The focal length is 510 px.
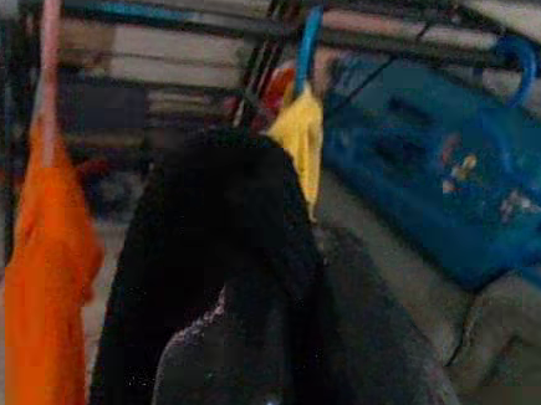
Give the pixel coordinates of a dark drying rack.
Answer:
(255,15)

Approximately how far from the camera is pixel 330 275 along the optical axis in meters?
0.072

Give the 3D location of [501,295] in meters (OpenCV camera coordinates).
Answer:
(0.313, 0.126, 0.700)

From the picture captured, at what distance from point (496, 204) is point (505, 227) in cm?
3.6

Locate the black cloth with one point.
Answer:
(245, 318)

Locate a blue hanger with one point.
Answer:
(307,32)

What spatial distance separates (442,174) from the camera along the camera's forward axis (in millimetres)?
837

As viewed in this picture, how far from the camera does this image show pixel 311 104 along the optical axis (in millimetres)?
377

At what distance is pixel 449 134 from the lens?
0.830 metres

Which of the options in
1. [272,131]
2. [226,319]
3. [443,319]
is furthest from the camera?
[443,319]

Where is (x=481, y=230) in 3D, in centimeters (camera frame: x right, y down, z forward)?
(31.1, 4.1, 76.2)

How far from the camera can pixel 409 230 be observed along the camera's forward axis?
0.890 metres

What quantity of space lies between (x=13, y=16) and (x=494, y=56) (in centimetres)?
37.2

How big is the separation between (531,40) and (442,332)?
0.441 metres

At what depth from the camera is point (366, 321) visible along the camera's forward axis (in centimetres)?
6.5

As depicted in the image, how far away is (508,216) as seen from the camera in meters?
0.727

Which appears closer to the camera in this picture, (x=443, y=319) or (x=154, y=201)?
(x=154, y=201)

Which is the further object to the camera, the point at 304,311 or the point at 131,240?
the point at 131,240

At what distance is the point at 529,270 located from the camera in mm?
716

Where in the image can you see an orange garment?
[51, 268]

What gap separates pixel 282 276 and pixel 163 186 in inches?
1.30
